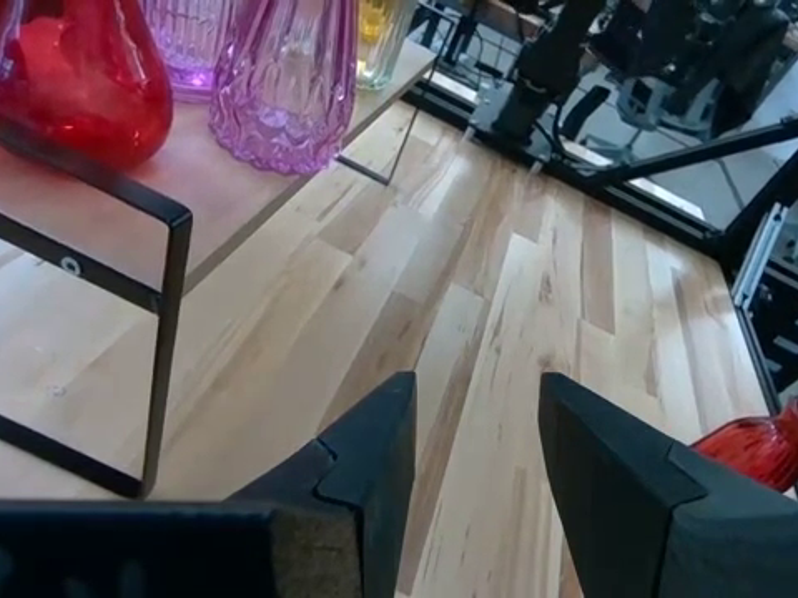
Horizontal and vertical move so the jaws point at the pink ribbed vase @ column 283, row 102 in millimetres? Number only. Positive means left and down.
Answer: (86, -58)
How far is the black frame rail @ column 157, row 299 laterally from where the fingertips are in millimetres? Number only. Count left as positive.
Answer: 109
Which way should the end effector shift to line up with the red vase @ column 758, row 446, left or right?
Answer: right
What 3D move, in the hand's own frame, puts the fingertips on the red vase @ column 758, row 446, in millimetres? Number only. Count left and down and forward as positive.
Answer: (-228, 179, 240)
